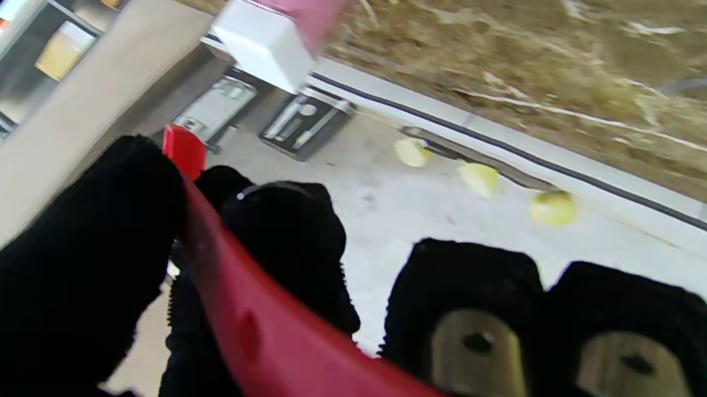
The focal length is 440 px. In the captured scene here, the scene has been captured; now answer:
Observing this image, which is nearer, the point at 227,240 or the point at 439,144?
the point at 227,240

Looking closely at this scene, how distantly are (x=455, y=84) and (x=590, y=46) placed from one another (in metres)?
0.154

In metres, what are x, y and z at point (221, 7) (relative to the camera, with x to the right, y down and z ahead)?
(-0.192, -0.276, 0.630)

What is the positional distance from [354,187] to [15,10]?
787 millimetres

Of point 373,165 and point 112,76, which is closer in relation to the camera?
point 373,165

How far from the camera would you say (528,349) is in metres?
0.065

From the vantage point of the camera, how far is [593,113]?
41.0cm

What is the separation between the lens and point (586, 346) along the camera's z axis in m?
0.066

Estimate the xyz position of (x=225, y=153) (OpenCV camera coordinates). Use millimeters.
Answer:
(-175, -61, 586)

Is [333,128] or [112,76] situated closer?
[333,128]

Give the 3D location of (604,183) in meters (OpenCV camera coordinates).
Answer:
(0.243, -0.014, 0.460)

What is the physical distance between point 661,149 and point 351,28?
310mm

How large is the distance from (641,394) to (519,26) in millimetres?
348

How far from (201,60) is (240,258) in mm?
706

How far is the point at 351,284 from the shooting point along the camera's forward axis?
451 millimetres

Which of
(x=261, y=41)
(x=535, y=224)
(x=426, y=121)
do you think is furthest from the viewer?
(x=426, y=121)

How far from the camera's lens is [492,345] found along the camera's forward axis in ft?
0.211

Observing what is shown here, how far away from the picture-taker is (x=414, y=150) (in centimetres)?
52.2

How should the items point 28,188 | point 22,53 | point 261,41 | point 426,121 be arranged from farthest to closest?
point 22,53 → point 28,188 → point 426,121 → point 261,41

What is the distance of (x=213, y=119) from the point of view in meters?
0.626

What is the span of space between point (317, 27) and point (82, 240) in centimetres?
31.1

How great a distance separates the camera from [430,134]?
52.8 cm

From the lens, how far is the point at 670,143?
39.3cm
